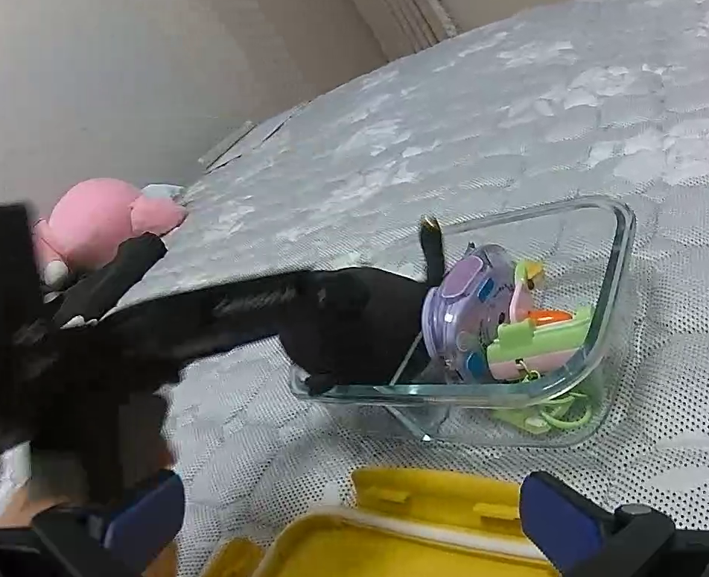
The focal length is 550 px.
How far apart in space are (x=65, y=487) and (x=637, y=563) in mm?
190

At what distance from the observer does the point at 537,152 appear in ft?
1.667

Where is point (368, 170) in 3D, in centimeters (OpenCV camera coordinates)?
(1.9, -16.0, 74.1)

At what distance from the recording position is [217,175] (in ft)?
4.797

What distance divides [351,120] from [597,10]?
52.6 cm

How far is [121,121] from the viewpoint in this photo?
1.479 metres

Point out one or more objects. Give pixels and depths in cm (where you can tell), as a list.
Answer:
- green cord (554, 415)
- pink plush (93, 221): 113.9 cm
- purple round toy (464, 309): 27.1 cm
- glass container (621, 261)

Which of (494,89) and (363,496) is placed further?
(494,89)

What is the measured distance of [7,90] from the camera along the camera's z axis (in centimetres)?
124.2

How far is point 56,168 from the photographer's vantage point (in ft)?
4.387

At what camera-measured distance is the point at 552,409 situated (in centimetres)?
24.6

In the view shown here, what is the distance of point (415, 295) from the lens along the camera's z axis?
0.310 metres

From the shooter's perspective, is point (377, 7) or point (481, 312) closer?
point (481, 312)

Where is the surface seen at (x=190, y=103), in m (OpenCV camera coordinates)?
(-0.512, -0.594, 1.641)

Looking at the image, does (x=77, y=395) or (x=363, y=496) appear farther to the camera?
(x=363, y=496)

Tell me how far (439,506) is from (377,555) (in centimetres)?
4.1

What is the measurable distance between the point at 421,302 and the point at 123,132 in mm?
1446

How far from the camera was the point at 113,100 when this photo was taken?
146.4cm
